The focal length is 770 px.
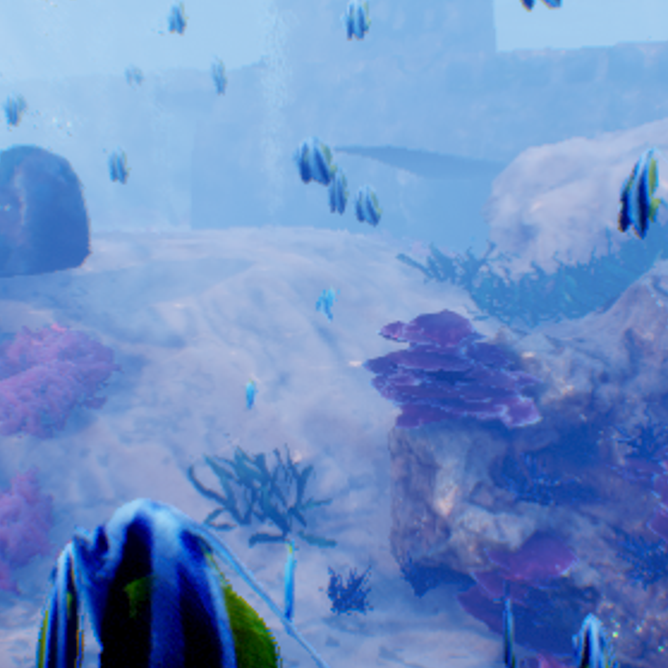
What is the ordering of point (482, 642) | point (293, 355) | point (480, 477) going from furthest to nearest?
1. point (293, 355)
2. point (480, 477)
3. point (482, 642)

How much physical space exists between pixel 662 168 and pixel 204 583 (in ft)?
49.9

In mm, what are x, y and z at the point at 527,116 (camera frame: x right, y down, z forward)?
(5852, -6540, 22962)

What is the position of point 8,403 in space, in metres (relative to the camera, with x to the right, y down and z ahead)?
(-4.41, 0.95, 10.48)

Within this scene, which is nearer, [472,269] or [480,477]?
[480,477]

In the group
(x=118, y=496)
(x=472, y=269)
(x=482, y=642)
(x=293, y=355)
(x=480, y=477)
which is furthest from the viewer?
(x=472, y=269)

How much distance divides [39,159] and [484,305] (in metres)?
7.64

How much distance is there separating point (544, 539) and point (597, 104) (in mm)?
17443

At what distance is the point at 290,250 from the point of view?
15.3 meters

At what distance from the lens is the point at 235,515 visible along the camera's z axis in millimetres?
9809

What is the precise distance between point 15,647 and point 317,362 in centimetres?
620

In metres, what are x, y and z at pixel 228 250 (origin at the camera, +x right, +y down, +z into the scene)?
(-2.02, -1.62, 14.88)

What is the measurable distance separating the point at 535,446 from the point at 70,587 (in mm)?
7239

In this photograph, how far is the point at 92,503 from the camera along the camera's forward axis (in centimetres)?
989

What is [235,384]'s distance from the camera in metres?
11.7

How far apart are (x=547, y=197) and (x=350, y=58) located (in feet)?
52.2

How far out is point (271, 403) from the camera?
11474 mm

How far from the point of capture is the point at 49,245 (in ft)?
38.1

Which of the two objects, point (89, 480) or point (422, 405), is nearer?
point (422, 405)

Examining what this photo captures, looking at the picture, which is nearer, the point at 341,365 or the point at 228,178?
the point at 341,365

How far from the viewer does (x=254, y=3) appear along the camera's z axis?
70.3 metres

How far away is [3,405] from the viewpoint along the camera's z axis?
1044 centimetres

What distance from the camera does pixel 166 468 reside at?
10.5 meters
